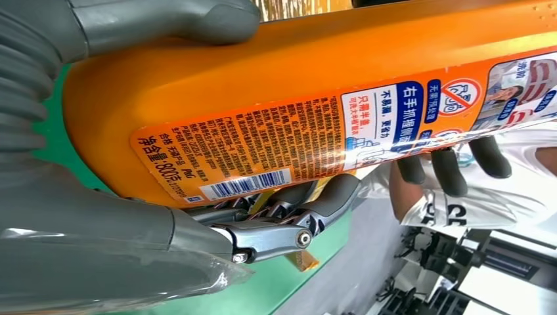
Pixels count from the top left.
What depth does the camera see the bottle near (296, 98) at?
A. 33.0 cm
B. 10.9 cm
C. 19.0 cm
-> B
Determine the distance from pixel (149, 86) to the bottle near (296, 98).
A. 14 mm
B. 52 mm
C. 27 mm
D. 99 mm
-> B
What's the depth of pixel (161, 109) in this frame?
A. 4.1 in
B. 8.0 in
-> A
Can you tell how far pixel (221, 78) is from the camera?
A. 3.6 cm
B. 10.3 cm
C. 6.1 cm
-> B
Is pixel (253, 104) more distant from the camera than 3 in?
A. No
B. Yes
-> B
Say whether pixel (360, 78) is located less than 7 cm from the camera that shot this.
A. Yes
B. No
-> B
